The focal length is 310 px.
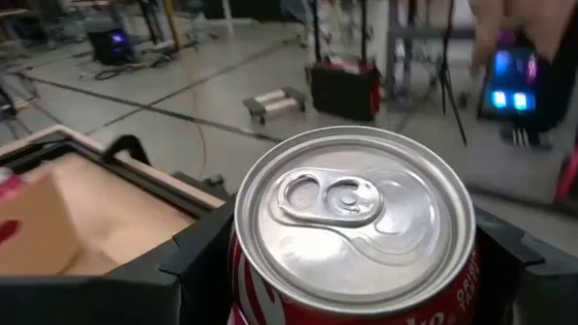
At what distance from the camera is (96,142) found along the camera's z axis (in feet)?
2.030

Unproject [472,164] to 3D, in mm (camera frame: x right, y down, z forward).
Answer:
(1162, 16, 1928)

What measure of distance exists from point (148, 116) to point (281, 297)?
320.6 cm

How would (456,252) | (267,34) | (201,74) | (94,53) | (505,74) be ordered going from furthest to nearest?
1. (267,34)
2. (94,53)
3. (201,74)
4. (505,74)
5. (456,252)

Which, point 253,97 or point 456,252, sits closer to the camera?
point 456,252

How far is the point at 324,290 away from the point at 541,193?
2.125 metres

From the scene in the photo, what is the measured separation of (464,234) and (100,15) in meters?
5.602

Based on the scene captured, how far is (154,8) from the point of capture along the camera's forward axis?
4.551m

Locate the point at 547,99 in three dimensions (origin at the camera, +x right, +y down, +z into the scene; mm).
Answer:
(1755, -430, 2040)

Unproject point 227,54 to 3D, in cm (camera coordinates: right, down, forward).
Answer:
(-88.2, -154.3, 450.5)

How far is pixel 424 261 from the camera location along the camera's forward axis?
6.4 centimetres

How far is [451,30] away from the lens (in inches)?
85.99

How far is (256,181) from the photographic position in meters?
0.083

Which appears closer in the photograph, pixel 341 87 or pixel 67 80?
pixel 341 87

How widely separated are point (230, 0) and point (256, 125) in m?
3.799

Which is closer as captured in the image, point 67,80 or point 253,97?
point 253,97

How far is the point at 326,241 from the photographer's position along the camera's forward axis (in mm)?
69

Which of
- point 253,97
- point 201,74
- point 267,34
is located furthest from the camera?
point 267,34

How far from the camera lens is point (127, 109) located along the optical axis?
3163mm

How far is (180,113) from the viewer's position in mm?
2953

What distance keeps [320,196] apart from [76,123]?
357.3 centimetres

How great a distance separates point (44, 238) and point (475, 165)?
83.91 inches

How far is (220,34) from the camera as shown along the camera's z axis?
218.31 inches
